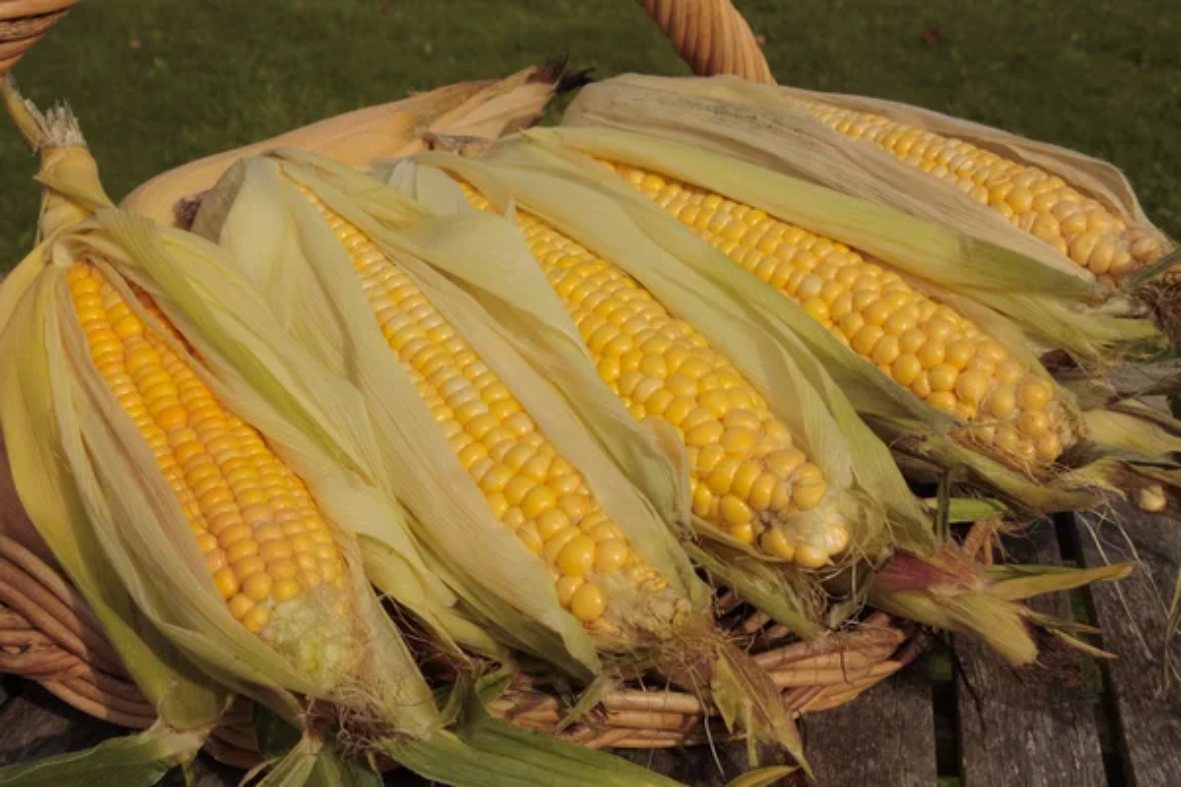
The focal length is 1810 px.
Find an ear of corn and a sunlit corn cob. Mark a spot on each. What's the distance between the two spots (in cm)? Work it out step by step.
Ear of corn: at (670, 282), depth ≈ 60.3 cm
Sunlit corn cob: at (880, 319), depth ≈ 59.3 cm
Offset in the image plane ≈ 7.0 cm
Depth offset = 60.3 - 59.3 = 1.0 cm
Straight-line distance = √(offset in the image plane² + depth offset²) = √(7.0² + 1.0²) = 7.1 cm
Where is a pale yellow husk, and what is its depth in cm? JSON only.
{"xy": [882, 205], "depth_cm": 64.6}
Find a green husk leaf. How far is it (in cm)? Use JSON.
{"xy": [766, 589], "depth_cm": 53.7}
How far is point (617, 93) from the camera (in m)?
0.76
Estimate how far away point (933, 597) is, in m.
0.53
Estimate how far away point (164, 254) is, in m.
0.58
